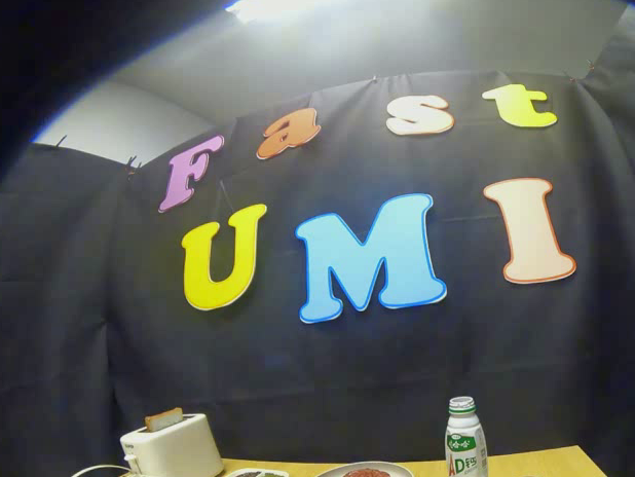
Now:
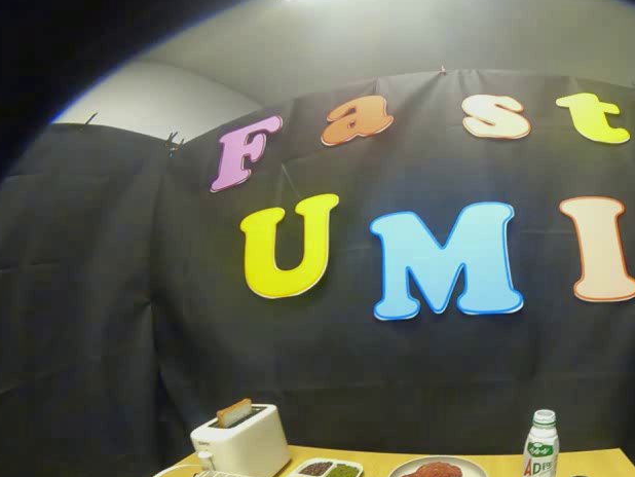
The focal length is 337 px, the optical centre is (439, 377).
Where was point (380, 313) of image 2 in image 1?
[306, 316]
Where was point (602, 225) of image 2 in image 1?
[529, 205]
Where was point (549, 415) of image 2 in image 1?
[465, 401]
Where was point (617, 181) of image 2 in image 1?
[544, 162]
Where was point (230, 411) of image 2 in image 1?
[159, 418]
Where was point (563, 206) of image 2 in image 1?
[487, 191]
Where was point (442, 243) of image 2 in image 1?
[362, 239]
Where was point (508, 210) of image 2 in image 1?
[427, 200]
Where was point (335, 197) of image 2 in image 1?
[263, 207]
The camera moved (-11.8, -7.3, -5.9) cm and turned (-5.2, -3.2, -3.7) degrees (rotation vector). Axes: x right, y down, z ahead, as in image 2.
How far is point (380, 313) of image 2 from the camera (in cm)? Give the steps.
In image 1: (306, 316)
Lens distortion: too large to triangulate
Depth by eye ≈ 79.0 cm
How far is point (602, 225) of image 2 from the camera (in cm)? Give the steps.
In image 1: (529, 205)
Lens distortion: too large to triangulate
Depth by eye ≈ 66.3 cm
